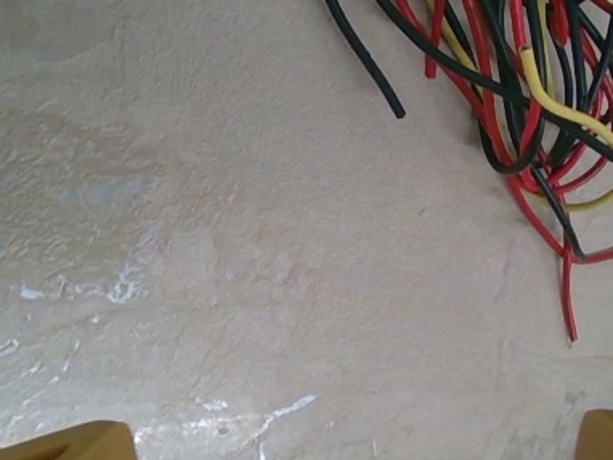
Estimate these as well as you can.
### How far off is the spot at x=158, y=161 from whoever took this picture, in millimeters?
161 mm

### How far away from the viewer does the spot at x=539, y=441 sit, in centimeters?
27.5 cm

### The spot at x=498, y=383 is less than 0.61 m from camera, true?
yes

